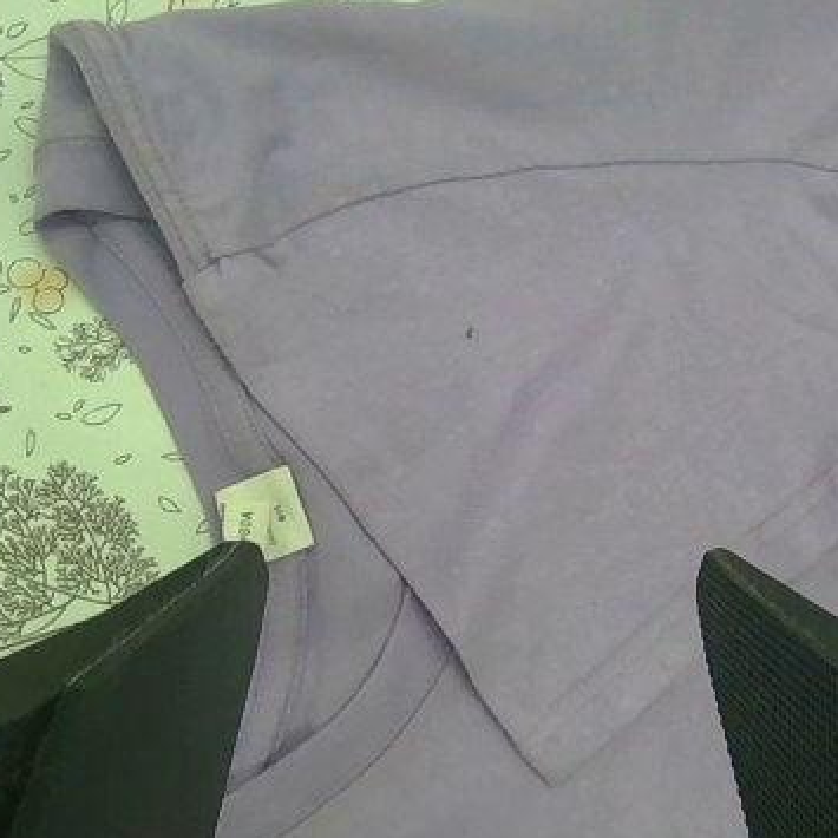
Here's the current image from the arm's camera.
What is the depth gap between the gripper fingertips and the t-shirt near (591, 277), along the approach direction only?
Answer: 14.6 centimeters
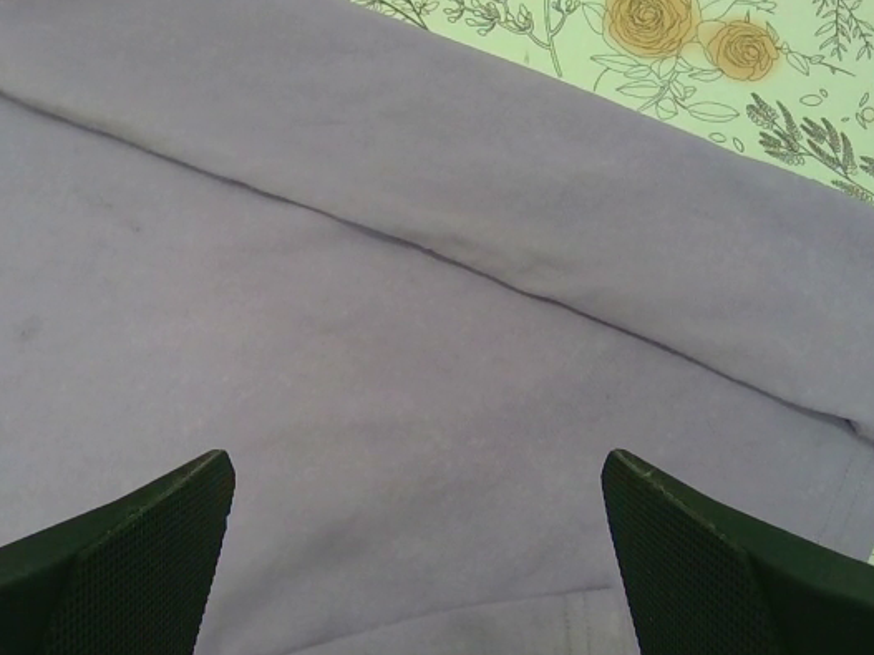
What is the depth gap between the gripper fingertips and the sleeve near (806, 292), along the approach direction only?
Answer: 10.7 centimeters
